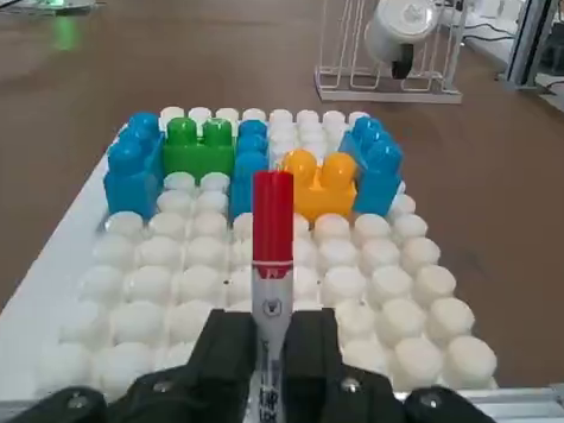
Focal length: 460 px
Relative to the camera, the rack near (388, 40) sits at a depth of 25.0 inches.
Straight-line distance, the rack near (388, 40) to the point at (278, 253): 22.9 inches.
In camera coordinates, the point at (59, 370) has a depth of 9.5 inches.
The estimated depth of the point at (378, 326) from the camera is 10.8 inches.
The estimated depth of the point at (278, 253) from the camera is 5.2 inches.
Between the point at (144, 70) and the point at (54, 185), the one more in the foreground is the point at (54, 185).
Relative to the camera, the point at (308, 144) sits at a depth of 19.0 inches.
